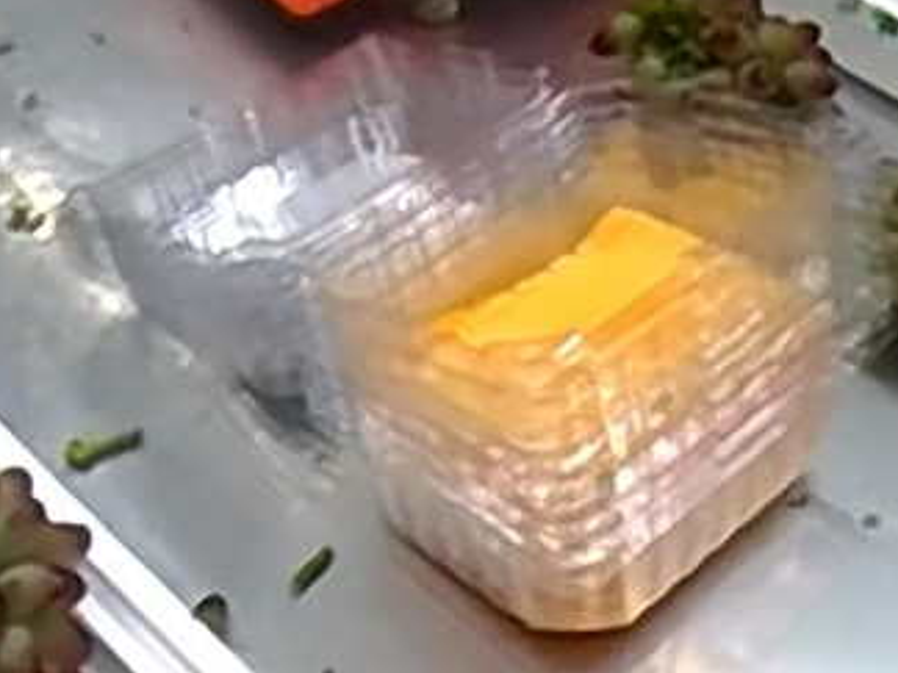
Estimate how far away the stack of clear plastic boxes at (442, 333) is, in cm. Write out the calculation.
Opposite edges: (93, 225), (877, 230)
Physical span ≈ 30.8 cm
Span in pixels = √((877 − 93)² + (230 − 225)²) = 784 px
Focal length ≈ 1820 px
Distance = focal length × physical span / span in pixels = 1820 × 30.8 / 784 = 71.5 cm
